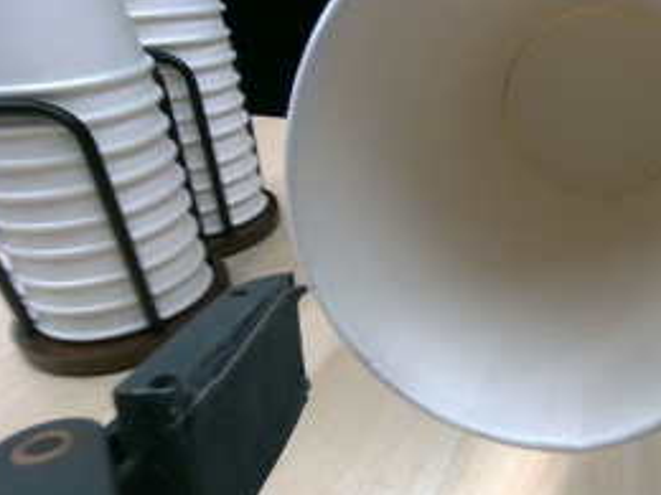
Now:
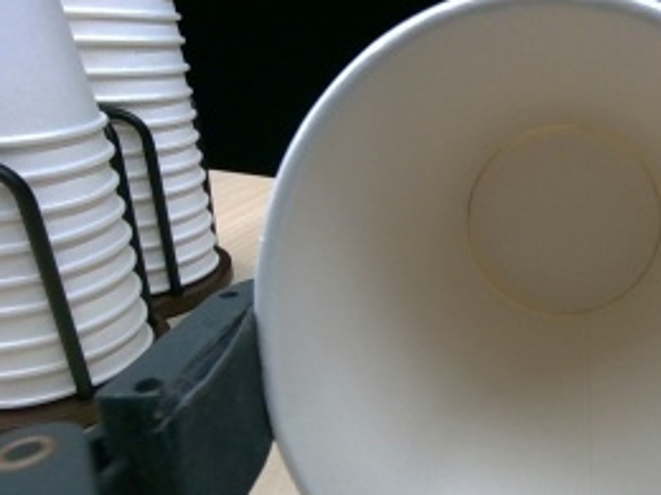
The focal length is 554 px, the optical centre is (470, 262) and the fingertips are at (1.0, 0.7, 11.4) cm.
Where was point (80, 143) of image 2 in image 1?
[129, 86]
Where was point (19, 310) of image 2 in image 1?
[90, 250]
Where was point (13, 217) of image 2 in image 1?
[77, 160]
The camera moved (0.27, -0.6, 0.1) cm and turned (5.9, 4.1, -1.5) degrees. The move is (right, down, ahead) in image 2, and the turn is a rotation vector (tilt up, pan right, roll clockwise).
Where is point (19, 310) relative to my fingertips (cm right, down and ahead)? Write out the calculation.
In image 1: (90, 250)
Lens distortion: small, but the shift is too small to rely on once the turn is undone
Estimated depth ≈ 23.0 cm
Right of the camera ≈ -19.0 cm
Down from the camera ≈ 2.1 cm
From the fingertips = (right, down, depth) - fingertips = (-19.0, 2.1, 23.0) - (1.0, 0.7, 11.4) = (-20.0, 1.4, 11.6) cm
If I closed now, would that point be between the fingertips? no
